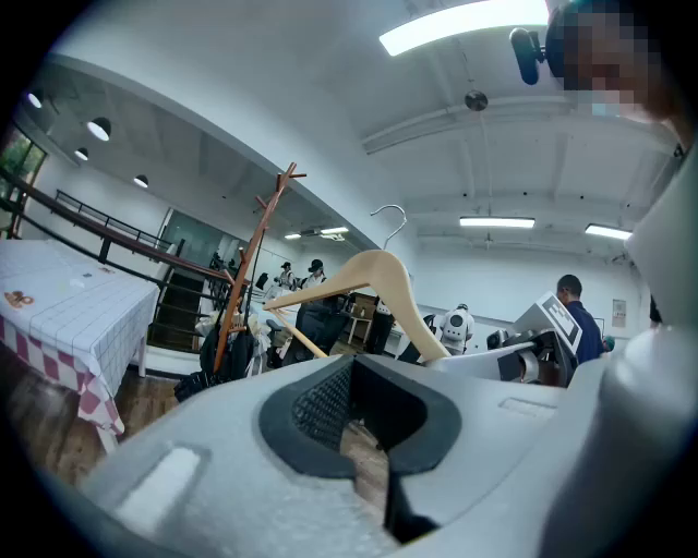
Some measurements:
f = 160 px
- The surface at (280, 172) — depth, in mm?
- about 1463 millimeters
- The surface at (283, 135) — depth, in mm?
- about 1361 millimeters
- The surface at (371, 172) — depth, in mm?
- about 2448 millimeters
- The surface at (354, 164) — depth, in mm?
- about 2169 millimeters
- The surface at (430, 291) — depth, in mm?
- about 3700 millimeters
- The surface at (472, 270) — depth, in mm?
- about 3240 millimeters
